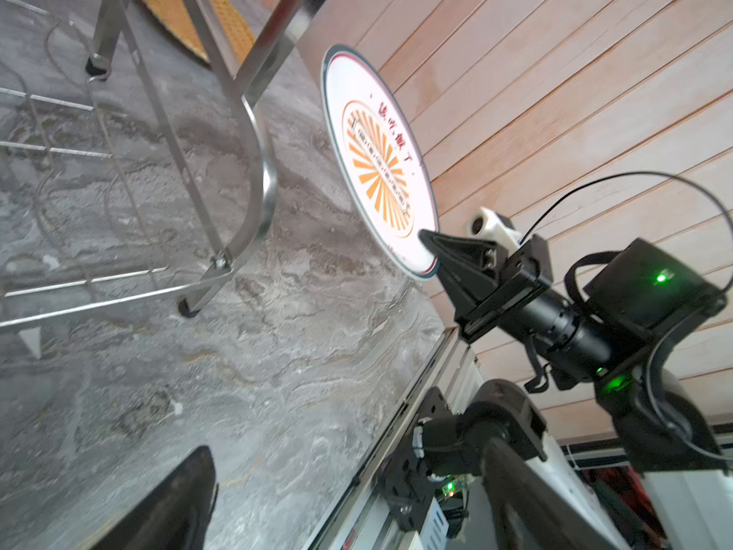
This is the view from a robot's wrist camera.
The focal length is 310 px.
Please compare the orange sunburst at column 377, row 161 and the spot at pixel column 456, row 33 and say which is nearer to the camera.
the orange sunburst at column 377, row 161
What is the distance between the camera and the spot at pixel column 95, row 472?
~17.1cm
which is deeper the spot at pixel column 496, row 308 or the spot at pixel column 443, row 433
the spot at pixel column 443, row 433
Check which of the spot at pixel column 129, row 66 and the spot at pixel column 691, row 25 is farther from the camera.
the spot at pixel column 691, row 25
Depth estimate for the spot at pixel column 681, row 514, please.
~25.3cm
